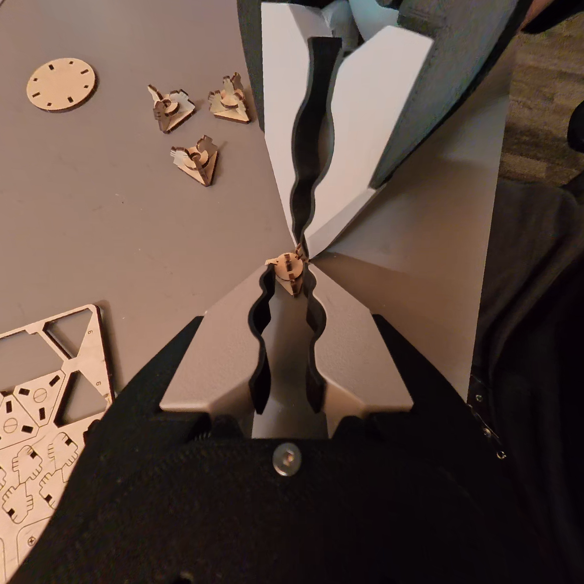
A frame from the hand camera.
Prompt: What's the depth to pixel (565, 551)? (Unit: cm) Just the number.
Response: 15.5

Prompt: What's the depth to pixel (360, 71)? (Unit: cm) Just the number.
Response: 7.5

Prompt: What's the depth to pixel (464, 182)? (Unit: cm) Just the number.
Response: 17.0

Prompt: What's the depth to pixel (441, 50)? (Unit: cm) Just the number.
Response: 6.2

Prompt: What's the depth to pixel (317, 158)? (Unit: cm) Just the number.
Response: 11.8

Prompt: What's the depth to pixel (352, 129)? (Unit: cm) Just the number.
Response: 8.6

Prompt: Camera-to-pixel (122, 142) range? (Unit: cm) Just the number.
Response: 18.3

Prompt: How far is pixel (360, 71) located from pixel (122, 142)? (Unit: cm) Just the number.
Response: 18.9

